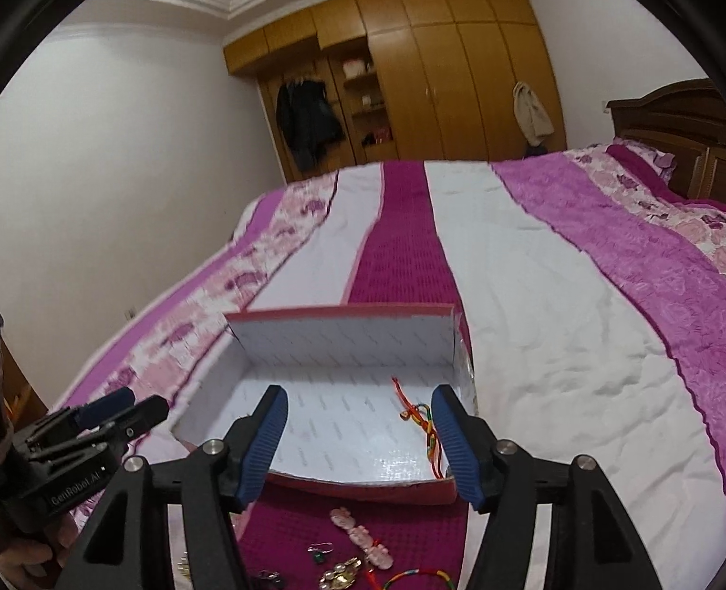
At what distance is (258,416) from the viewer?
88 millimetres

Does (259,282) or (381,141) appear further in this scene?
(381,141)

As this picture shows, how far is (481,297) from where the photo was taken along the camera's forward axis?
391 millimetres

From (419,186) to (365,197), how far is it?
0.21 meters

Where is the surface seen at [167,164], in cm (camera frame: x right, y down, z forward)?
(-138.1, -96.1, 159.3)

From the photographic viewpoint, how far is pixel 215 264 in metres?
0.87

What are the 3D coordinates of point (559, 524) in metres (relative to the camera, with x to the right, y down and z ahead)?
(0.056, 0.062, 0.048)

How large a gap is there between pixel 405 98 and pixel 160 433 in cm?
262.5

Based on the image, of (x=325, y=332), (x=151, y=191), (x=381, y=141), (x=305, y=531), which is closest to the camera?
(x=305, y=531)

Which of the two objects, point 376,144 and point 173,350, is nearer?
point 173,350

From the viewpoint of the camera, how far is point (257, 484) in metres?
0.07

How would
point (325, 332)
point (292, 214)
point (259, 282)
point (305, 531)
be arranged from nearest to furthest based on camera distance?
point (305, 531), point (325, 332), point (259, 282), point (292, 214)

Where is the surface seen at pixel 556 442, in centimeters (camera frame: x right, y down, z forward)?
(16.2, 11.8, 18.0)

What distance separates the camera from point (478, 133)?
2.07 meters

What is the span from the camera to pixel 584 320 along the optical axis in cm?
28.8

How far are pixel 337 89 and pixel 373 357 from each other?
3136mm

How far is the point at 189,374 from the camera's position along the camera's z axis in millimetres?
372

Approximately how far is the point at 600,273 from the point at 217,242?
237.5 cm

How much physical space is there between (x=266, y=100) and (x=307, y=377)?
3486 millimetres

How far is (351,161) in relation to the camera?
113.68 inches

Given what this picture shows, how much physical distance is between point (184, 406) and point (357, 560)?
22.6 centimetres

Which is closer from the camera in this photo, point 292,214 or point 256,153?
point 292,214

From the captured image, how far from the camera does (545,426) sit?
0.20 m
